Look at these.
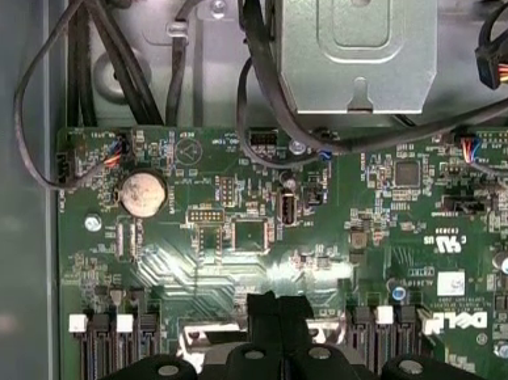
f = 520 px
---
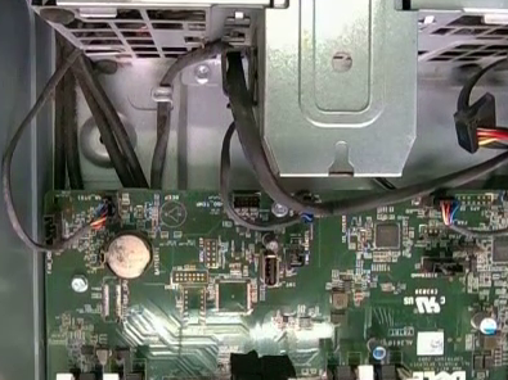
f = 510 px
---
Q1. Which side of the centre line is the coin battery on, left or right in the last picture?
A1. left

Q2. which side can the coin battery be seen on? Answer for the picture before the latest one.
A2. left

